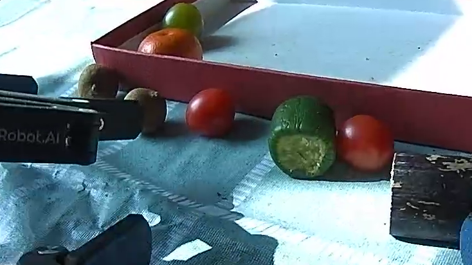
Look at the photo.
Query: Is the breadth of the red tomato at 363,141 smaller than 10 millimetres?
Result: no
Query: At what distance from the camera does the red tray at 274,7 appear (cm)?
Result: approx. 43.4 centimetres
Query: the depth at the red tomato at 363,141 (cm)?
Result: approx. 22.0 centimetres
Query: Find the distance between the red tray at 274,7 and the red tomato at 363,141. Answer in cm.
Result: approx. 24.5 centimetres
